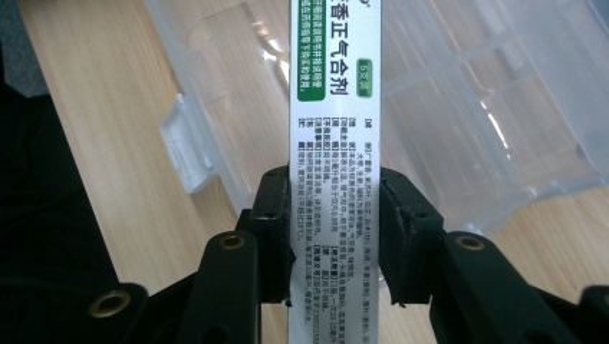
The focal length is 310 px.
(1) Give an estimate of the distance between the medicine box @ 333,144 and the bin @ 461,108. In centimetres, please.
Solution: 30 centimetres
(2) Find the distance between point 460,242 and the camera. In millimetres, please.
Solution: 70 millimetres
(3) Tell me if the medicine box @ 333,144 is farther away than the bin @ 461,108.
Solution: No
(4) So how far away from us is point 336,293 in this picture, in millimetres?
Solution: 95 millimetres
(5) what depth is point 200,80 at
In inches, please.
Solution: 13 inches
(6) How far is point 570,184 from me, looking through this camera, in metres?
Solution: 0.33 metres
